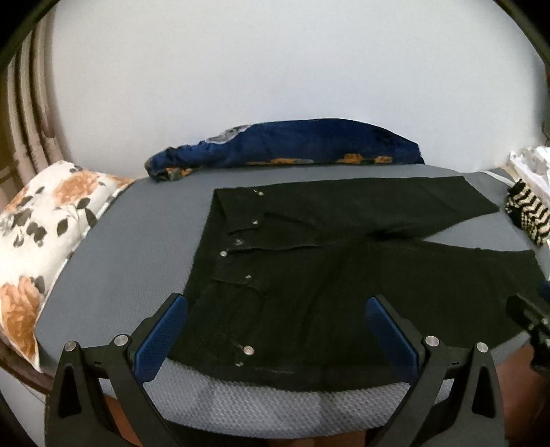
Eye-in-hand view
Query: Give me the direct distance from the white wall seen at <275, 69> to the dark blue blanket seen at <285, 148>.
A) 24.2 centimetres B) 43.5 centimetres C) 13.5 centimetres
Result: A) 24.2 centimetres
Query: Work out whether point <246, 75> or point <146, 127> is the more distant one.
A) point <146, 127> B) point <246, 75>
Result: A) point <146, 127>
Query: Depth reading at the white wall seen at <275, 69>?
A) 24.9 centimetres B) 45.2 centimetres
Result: B) 45.2 centimetres
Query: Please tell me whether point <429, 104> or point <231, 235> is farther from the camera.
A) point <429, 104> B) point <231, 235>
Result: A) point <429, 104>
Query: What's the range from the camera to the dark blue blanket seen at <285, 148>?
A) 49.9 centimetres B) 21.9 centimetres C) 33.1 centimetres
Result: A) 49.9 centimetres
